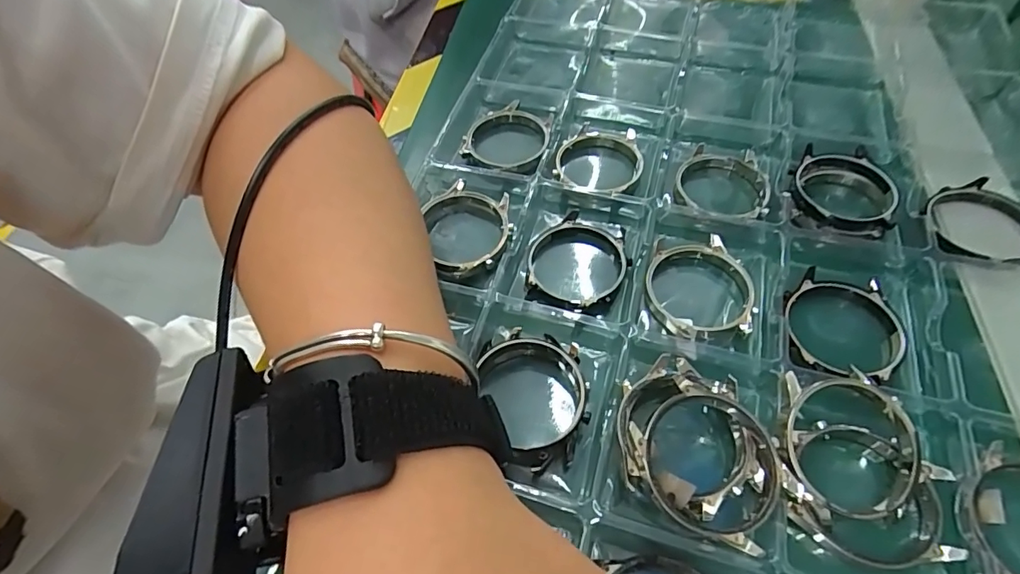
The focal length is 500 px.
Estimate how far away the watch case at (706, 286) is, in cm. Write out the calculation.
Endpoints: (644, 288), (755, 289)
Real span ≈ 4.9 cm
Span in the image = sqrt((755 - 644)^2 + (289 - 288)^2) = 111 px
Depth = focal length * real span / span in the image = 500 * 4.9 / 111 = 22.1 cm
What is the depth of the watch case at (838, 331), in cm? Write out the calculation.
Endpoints: (785, 324), (901, 324)
Real span ≈ 4.9 cm
Span in the image = 901 - 785 = 116 px
Depth = focal length * real span / span in the image = 500 * 4.9 / 116 = 21.1 cm
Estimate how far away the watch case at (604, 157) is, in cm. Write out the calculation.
Endpoints: (555, 161), (644, 161)
Real span ≈ 4.8 cm
Span in the image = 644 - 555 = 89 px
Depth = focal length * real span / span in the image = 500 * 4.8 / 89 = 27.0 cm
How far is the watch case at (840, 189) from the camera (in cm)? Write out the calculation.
Endpoints: (791, 173), (899, 196)
Real span ≈ 5.4 cm
Span in the image = sqrt((899 - 791)^2 + (196 - 173)^2) = 110 px
Depth = focal length * real span / span in the image = 500 * 5.4 / 110 = 24.5 cm
